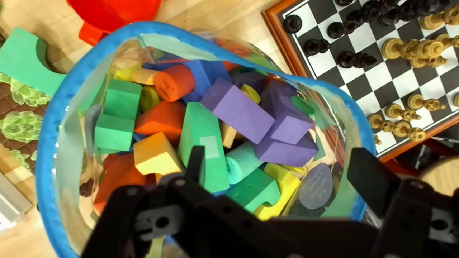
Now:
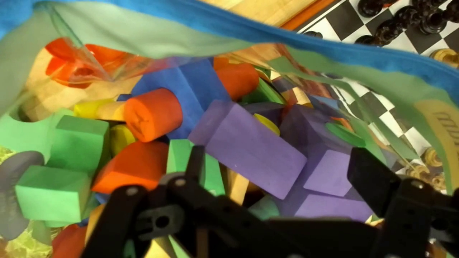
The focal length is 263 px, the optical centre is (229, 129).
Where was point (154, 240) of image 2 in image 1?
[176, 164]
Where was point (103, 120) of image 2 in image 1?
[137, 83]
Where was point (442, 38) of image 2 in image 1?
[396, 28]
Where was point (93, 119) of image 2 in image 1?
[130, 81]
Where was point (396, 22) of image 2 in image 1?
[362, 13]
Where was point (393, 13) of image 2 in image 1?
[361, 4]
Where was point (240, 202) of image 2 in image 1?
[229, 145]
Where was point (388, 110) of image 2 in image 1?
[345, 83]
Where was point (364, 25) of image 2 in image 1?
[337, 12]
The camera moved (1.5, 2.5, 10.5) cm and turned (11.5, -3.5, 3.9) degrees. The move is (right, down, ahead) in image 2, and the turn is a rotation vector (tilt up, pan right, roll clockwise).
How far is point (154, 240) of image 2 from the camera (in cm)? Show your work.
Same point in image 1: (176, 164)
Lens distortion: small
Corrected for the turn = (176, 164) rotated by (-11.5, 3.5, -3.9) degrees = (195, 222)
Parallax in x = 195 - 154 = 41 px
Pixels from centre = 195 - 229 = -34 px
Depth = (focal length · move right - pixels from centre · move ahead) / parallax = (263 · 1.5 - (-34) · 10.5) / 41 = (394.5 - (-357)) / 41 = 751.5 / 41 = 18.3 cm
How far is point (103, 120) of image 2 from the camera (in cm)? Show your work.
Same point in image 1: (137, 83)
Lens distortion: small
Corrected for the turn = (137, 83) rotated by (-11.5, 3.5, -3.9) degrees = (155, 142)
Parallax in x = 155 - 103 = 52 px
Pixels from centre = 155 - 229 = -74 px
Depth = (focal length · move right - pixels from centre · move ahead) / parallax = (263 · 1.5 - (-74) · 10.5) / 52 = (394.5 - (-777)) / 52 = 1171.5 / 52 = 22.5 cm
